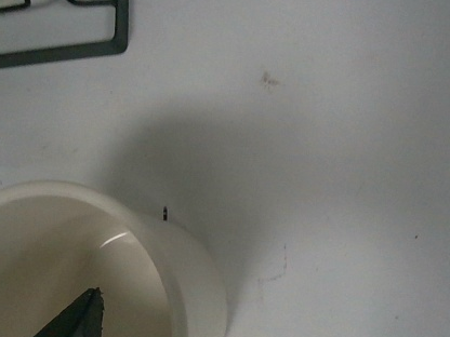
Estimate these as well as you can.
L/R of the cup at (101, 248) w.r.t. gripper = Left.
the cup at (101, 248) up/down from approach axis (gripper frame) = Down: 6.4 cm.
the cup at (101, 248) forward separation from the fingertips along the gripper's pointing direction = 9.9 cm.
